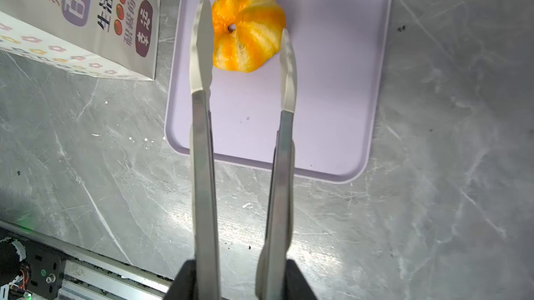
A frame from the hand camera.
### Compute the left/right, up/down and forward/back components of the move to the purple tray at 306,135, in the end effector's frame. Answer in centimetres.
right 9.1, down 5.2, forward 21.2

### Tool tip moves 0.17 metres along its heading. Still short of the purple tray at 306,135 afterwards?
yes

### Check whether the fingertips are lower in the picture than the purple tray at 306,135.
yes

